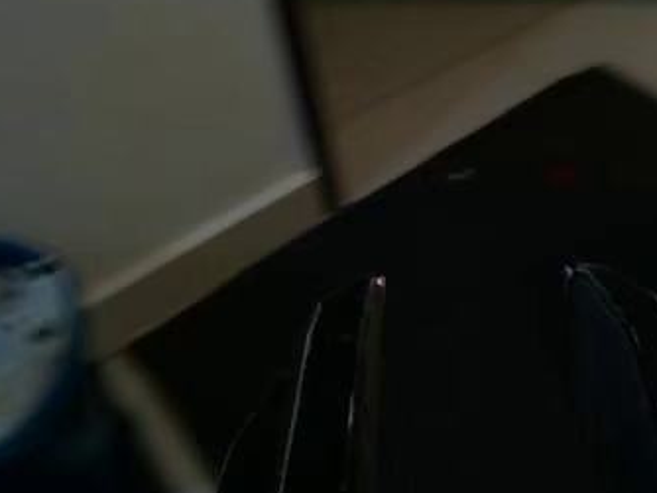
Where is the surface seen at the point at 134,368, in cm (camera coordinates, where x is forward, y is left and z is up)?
(105.3, 23.9, -15.0)

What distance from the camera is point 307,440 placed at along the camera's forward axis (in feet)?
0.254

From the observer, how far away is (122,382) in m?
1.045

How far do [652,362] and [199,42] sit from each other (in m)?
0.854

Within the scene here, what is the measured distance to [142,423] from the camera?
1003mm

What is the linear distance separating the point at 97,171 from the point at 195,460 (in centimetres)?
34.6

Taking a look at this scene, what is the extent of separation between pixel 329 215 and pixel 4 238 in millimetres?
421

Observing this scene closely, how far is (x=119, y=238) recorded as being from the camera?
3.204 ft

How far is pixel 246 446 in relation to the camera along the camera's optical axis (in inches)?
3.20

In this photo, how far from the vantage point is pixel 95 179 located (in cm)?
91.5

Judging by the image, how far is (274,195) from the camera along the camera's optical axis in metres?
1.066

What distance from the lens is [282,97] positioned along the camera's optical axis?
0.978 metres

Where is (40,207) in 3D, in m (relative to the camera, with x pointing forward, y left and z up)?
(0.901, 0.307, 0.044)

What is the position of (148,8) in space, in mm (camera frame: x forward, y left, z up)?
(833, 184, 246)

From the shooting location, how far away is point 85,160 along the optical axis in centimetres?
89.3
